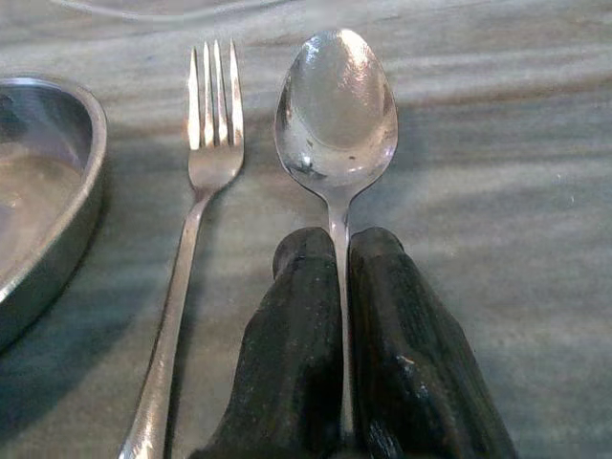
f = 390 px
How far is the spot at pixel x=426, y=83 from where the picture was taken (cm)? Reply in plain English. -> In this image, the depth of the spot at pixel x=426, y=83 is roughly 16.0 cm.
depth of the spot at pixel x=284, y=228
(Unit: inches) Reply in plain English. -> The distance from the camera to the spot at pixel x=284, y=228 is 4.7 in.
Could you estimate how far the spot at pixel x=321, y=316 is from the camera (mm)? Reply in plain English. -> The spot at pixel x=321, y=316 is at a depth of 66 mm.
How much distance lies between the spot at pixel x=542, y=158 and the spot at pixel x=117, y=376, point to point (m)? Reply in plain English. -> Straight-line distance, the spot at pixel x=542, y=158 to the spot at pixel x=117, y=376: 0.140 m.
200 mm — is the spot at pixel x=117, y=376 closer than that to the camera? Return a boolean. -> True
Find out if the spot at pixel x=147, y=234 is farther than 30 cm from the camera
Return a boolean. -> False
